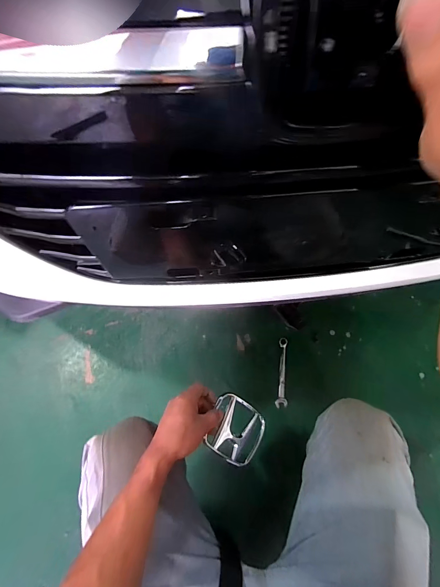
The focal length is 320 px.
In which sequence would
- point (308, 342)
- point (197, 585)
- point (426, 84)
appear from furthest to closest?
point (308, 342)
point (197, 585)
point (426, 84)

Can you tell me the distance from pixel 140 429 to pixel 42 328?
0.555 m

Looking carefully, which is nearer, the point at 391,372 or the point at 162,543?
the point at 162,543

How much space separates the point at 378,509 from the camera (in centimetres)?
44.9

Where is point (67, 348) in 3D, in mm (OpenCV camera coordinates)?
(-421, 152, 891)

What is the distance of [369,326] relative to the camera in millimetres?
848

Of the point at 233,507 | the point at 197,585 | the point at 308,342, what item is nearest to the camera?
the point at 197,585

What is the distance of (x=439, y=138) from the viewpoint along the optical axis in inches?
5.74

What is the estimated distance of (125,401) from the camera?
0.831 meters

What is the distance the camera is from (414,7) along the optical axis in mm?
117

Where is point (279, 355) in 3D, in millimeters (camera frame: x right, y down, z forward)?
(158, 165, 859)

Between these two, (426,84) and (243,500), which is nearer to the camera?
(426,84)

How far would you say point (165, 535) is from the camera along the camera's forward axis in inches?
17.16

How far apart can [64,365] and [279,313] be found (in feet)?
1.974

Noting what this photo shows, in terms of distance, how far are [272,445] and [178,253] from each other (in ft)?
1.721

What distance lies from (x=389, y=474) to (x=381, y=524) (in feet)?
0.235

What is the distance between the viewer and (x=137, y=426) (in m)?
0.526

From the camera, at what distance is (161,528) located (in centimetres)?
43.8

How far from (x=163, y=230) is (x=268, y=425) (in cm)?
54.4

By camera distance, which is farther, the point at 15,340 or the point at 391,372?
the point at 15,340

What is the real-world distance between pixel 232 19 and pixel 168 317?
79.7 centimetres

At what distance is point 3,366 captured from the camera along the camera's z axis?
885mm

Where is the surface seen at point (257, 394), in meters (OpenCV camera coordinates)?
(0.096, 0.263, 0.836)
